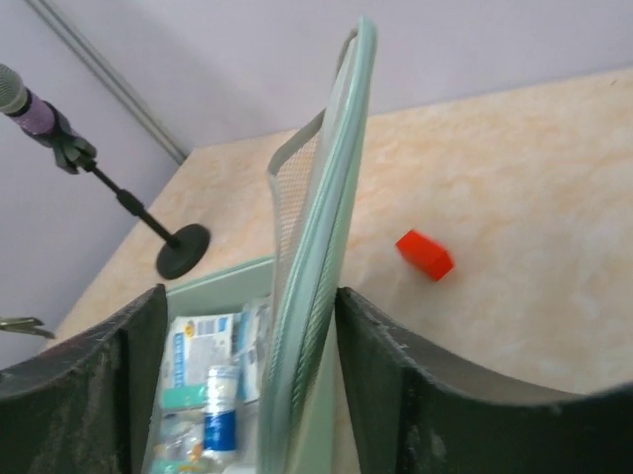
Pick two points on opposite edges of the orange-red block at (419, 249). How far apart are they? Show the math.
Real span ≈ 5.3 cm
Opposite edges: (402, 238), (448, 270)
Span in the image = √((448 − 402)² + (270 − 238)²) = 56 px
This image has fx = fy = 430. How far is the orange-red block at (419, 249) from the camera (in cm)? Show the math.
Distance = focal length × real span ÷ span in the image = 430 × 5.3 ÷ 56 = 40.7 cm
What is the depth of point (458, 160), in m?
0.501
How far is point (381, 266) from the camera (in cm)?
46.5
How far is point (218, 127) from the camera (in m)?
0.911
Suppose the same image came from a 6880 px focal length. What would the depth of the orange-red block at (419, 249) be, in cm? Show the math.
Distance = focal length × real span ÷ span in the image = 6880 × 5.3 ÷ 56 = 651.1 cm
